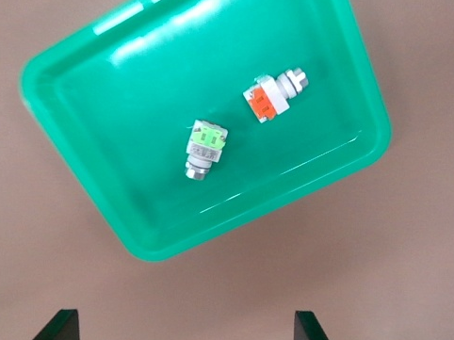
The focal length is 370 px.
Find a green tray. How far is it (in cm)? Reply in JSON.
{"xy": [117, 94], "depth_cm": 39.7}
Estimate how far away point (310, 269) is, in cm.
48.3
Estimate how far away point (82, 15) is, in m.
0.368
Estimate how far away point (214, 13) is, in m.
0.370
